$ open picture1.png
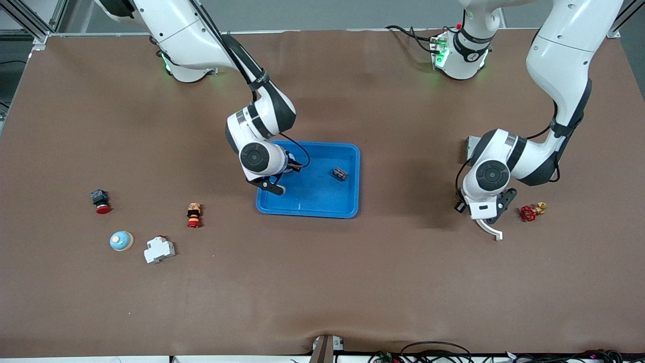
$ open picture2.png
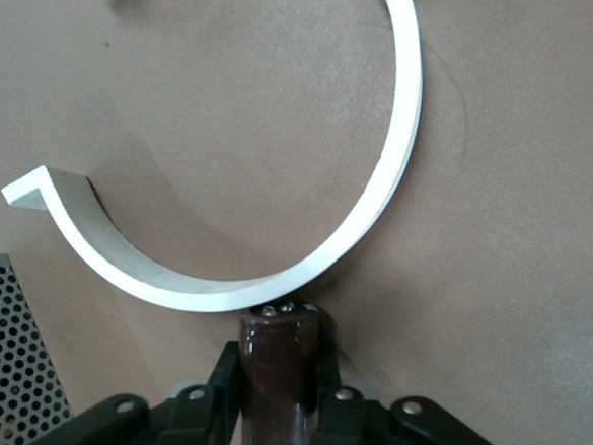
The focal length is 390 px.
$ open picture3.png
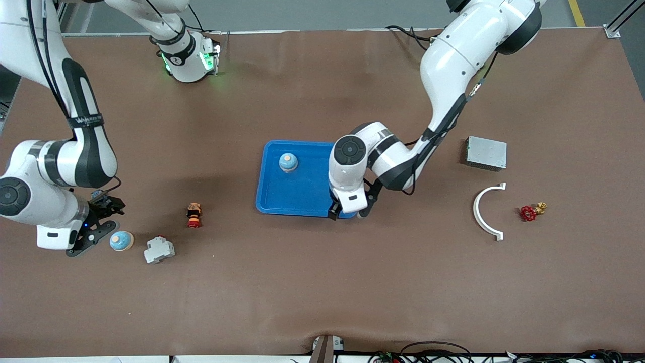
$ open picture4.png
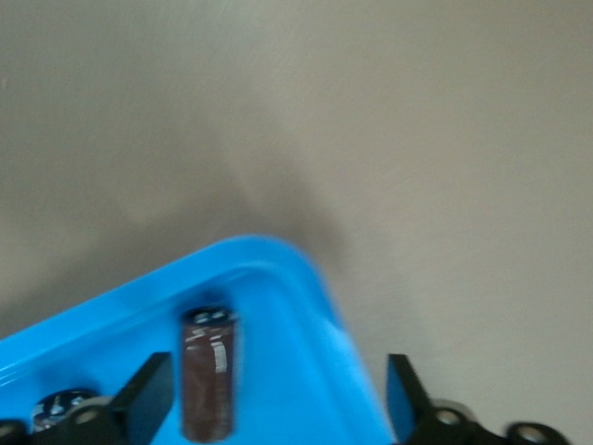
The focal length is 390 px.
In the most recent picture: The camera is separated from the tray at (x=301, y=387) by 213 millimeters.
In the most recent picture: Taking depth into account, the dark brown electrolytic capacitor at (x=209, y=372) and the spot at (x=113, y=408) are 69 millimeters apart.
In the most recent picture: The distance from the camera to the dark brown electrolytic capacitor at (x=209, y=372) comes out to 181 millimeters.
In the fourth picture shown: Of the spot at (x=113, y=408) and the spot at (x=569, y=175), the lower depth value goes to the spot at (x=113, y=408).
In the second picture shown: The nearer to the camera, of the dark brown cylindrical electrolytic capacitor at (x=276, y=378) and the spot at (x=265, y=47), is the dark brown cylindrical electrolytic capacitor at (x=276, y=378).
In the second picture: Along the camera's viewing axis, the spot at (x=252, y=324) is 136 millimeters out.
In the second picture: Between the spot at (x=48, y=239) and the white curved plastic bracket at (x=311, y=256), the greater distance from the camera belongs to the spot at (x=48, y=239).
